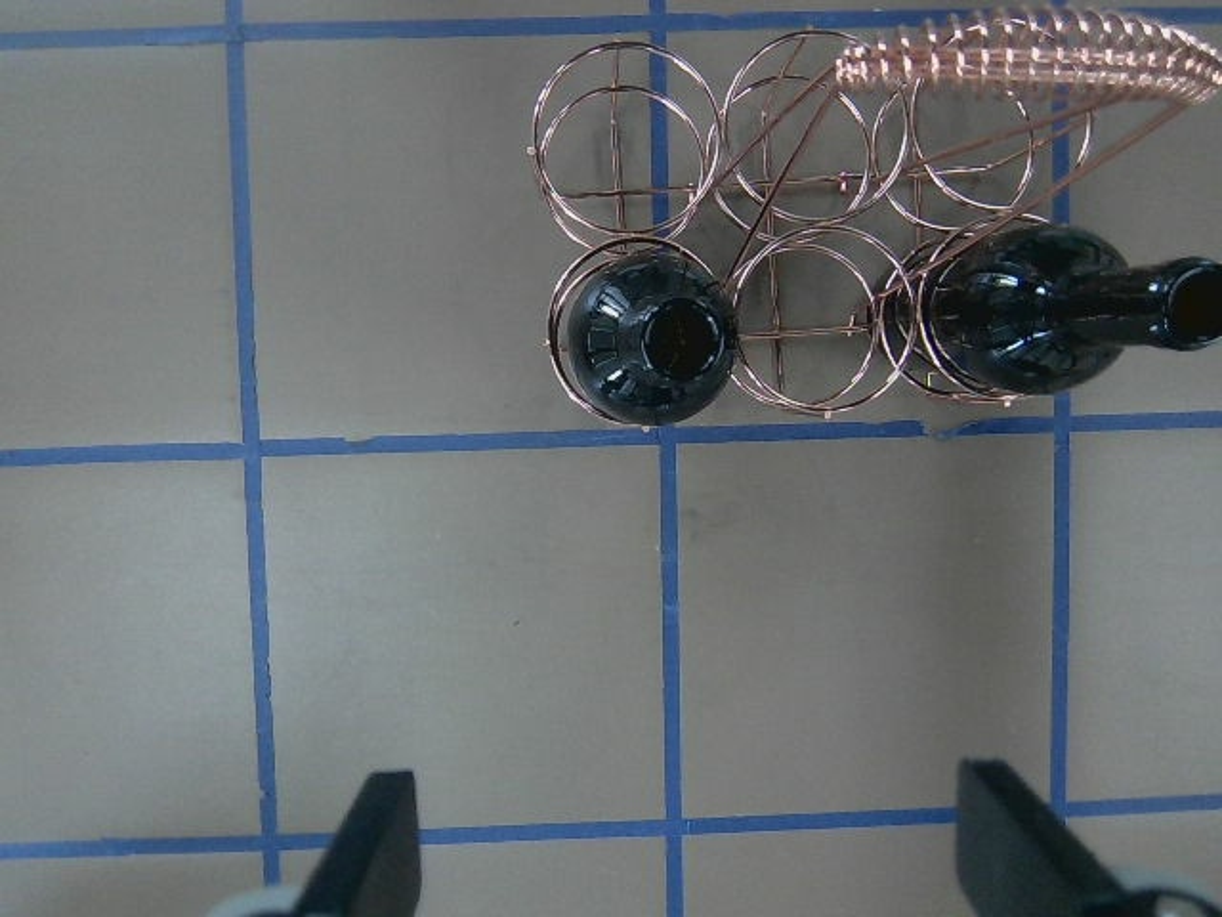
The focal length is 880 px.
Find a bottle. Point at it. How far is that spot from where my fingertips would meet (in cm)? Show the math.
Where the fingertips would meet: at (682, 785), depth ≈ 16.0 cm
Bottle: at (652, 319), depth ≈ 26.6 cm
Ahead = object depth - fingertip depth = 26.6 - 16.0 = 10.6 cm
Right of the fingertips ≈ -0.2 cm
Down from the fingertips ≈ -10.0 cm
Straight-line distance = sqrt(ahead^2 + right^2 + down^2) = sqrt(10.6^2 + (-0.2)^2 + (-10.0)^2) = 14.6 cm
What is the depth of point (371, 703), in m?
0.53
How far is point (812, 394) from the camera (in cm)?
52.4
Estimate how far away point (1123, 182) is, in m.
0.52
